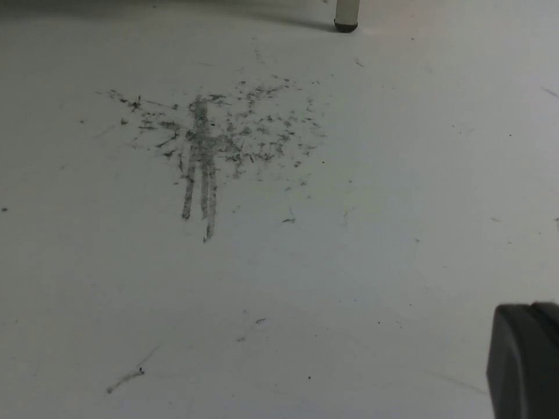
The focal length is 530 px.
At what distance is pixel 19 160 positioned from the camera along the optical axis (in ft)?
1.111

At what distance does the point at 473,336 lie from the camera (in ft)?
0.818

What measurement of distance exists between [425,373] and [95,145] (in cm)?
24.8

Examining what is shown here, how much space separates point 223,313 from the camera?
0.259 meters

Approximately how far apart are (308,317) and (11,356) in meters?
0.135

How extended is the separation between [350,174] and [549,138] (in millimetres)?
152

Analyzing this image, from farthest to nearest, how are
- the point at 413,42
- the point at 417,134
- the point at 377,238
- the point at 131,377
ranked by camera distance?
1. the point at 413,42
2. the point at 417,134
3. the point at 377,238
4. the point at 131,377

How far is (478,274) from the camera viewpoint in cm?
27.7

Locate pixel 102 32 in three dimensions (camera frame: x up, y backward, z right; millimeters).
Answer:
(150, -459, -150)

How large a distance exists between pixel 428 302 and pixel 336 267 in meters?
0.051

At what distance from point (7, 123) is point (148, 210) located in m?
0.133

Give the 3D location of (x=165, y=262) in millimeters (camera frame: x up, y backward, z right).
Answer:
(-28, -282, -60)

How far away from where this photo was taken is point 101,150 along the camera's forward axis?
0.348 metres

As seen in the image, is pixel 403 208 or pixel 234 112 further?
pixel 234 112

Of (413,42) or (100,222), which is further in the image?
(413,42)

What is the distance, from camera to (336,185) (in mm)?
327

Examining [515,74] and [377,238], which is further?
[515,74]

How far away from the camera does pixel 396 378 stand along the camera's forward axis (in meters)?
0.234

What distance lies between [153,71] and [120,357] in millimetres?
251

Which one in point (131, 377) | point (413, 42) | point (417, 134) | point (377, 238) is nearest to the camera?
point (131, 377)

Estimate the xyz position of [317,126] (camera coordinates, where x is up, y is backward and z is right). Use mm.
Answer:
(59, -373, 27)

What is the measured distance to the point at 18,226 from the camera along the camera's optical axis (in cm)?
29.9

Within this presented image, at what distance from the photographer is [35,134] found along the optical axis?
1.172ft
